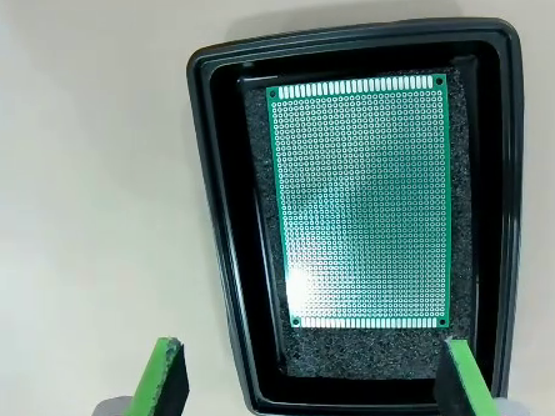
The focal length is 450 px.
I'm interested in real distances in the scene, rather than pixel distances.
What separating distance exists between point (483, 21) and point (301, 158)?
0.323ft

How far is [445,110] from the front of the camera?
0.18 m

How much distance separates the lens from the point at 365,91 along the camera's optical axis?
187 mm

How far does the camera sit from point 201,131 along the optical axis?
0.620 feet

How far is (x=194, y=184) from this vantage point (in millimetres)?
233

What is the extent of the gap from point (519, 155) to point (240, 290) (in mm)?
139

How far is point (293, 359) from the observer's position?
0.23 metres

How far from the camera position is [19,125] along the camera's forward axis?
10.00 inches

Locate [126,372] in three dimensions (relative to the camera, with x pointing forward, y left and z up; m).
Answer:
(0.286, 0.105, -0.113)

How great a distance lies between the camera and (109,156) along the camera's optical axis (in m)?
0.24

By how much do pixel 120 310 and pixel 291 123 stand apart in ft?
0.54

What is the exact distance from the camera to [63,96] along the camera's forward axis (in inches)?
9.44

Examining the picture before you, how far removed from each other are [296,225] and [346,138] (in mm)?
47

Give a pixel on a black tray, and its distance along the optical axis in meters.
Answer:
(224,235), 0.204 meters

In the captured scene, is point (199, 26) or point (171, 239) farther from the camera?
point (171, 239)

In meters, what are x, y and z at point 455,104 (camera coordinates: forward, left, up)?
(0.181, -0.076, 0.045)

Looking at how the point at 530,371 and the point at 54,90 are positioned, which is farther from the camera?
the point at 54,90

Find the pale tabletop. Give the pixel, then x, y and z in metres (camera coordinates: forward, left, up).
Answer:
[35, 160], at (0.257, 0.154, 0.031)

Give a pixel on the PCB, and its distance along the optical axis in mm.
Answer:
[361,204], 201 mm

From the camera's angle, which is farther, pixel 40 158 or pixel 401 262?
pixel 40 158
